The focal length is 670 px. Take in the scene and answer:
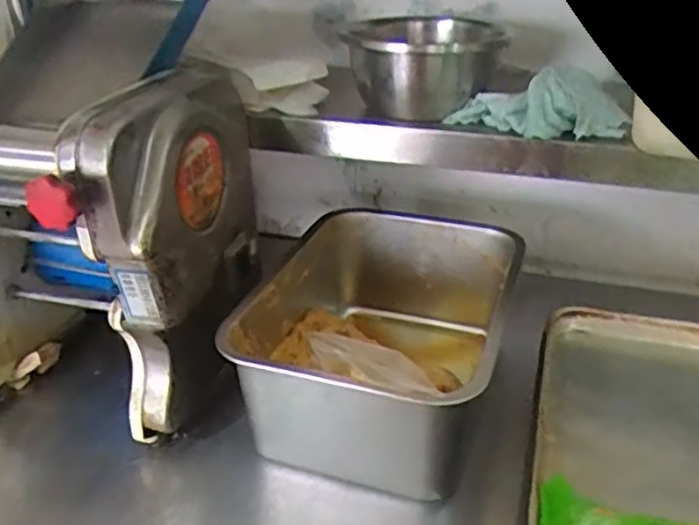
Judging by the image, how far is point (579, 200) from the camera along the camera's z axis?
40.17 inches

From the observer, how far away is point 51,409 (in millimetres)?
791

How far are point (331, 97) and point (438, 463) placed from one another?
46.6cm

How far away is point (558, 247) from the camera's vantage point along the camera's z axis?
1.086 meters

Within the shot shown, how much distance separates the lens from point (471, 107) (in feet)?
2.471

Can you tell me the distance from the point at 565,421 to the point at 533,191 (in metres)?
0.475

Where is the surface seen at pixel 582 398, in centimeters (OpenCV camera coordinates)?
(23.1, 13.5, 66.7)

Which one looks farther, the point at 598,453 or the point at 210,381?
the point at 210,381

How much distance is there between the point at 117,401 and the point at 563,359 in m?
0.509

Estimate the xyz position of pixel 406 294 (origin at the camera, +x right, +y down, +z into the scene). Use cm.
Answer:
(8.0, 4.5, 94.9)

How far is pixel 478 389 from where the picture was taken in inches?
22.78

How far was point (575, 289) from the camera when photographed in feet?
3.465

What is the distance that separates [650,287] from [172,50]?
77.8 centimetres

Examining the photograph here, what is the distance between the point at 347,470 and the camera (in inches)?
26.22

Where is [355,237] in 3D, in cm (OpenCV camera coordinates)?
(0.8, -3.5, 93.9)

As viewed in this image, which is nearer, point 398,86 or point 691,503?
point 691,503

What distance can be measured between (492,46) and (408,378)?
375 millimetres

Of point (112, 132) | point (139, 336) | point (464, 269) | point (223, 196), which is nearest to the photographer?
point (112, 132)

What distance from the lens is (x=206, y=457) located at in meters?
0.722

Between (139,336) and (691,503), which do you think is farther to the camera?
(139,336)

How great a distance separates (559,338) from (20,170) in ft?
1.881

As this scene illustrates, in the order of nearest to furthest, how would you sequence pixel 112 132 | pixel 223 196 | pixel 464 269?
pixel 112 132 < pixel 223 196 < pixel 464 269

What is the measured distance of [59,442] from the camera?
0.742 metres
